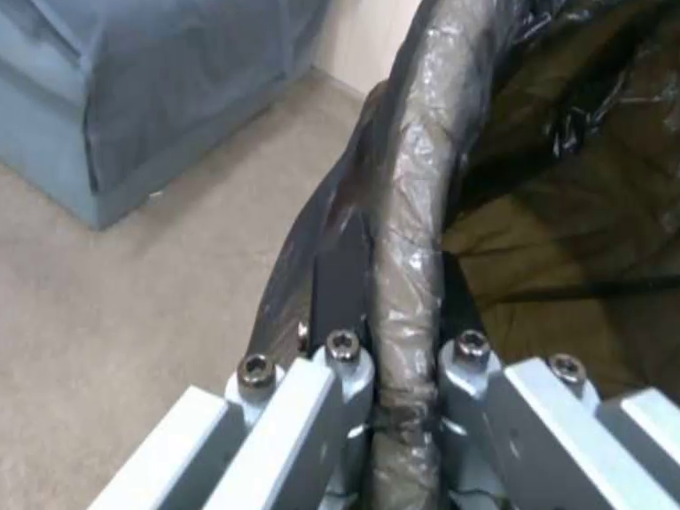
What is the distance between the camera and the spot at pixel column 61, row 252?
66.2 centimeters.
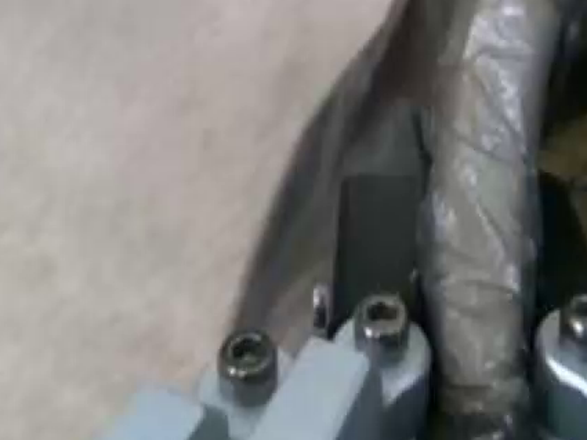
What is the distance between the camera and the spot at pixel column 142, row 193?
43.5 centimeters.
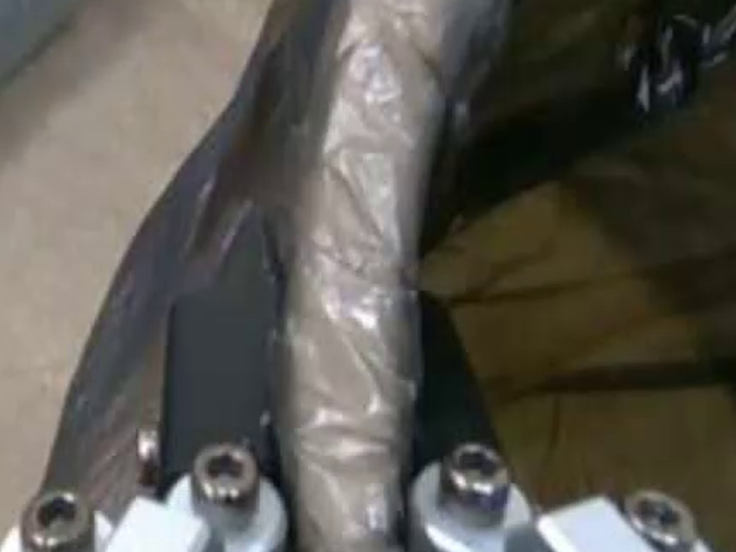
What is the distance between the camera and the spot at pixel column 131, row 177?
80.8 centimeters.
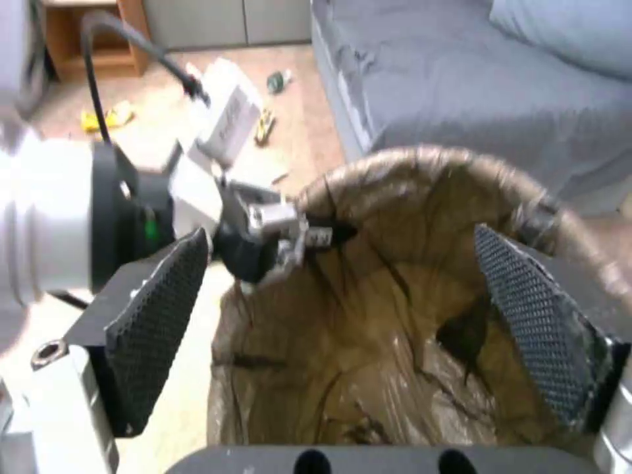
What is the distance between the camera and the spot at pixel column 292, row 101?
149.5 centimeters.
